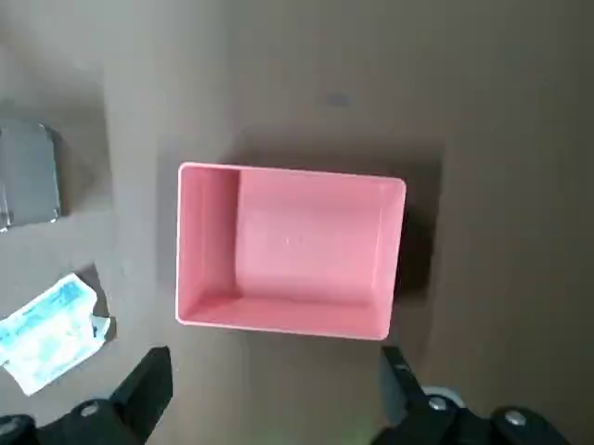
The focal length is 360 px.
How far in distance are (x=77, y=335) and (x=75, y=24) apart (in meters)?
0.531

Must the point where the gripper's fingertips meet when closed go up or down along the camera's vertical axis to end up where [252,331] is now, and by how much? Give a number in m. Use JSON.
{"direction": "down", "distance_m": 0.139}

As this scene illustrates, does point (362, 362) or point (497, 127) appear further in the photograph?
point (362, 362)

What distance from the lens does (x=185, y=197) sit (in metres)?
0.530

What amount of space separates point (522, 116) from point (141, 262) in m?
0.689

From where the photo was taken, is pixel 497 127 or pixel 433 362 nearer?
pixel 497 127

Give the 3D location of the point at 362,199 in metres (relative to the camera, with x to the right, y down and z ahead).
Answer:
(0.108, -0.041, 0.603)

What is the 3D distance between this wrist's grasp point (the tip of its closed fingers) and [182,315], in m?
0.431

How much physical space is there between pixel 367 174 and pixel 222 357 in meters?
0.418

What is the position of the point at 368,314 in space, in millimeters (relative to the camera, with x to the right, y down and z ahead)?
(117, 152, 603)

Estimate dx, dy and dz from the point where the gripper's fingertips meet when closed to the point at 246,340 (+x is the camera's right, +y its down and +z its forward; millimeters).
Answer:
(-85, 157, 494)

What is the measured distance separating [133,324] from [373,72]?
608 mm

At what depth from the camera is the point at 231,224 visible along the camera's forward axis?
616 millimetres

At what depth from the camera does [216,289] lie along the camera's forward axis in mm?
634

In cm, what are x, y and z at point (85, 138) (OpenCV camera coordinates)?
(-36.1, -14.6, 60.7)

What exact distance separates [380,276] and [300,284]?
13.7cm

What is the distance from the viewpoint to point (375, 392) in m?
0.657

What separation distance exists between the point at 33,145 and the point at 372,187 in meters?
0.546

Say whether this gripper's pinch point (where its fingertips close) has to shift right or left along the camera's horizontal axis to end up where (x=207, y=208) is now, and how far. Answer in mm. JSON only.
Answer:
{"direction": "left", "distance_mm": 144}

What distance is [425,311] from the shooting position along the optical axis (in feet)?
2.071

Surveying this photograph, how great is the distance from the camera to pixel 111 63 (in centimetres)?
58.7

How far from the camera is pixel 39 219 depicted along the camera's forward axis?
572mm

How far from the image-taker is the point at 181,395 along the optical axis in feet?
2.203

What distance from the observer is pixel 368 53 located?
571 mm
